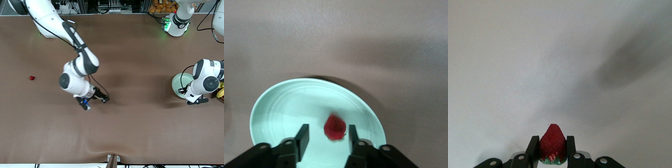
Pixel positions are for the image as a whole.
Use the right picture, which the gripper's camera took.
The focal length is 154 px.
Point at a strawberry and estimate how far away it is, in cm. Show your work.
Position in the image: (552, 141)
Endpoints: (552, 123), (552, 164)
Span in pixels = 164 - 123 = 41 px
Physical span ~ 3.9 cm
Depth = focal length * physical span / span in pixels = 154 * 3.9 / 41 = 14.6 cm
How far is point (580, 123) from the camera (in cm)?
27.3
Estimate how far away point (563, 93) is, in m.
0.26
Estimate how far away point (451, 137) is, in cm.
44.9
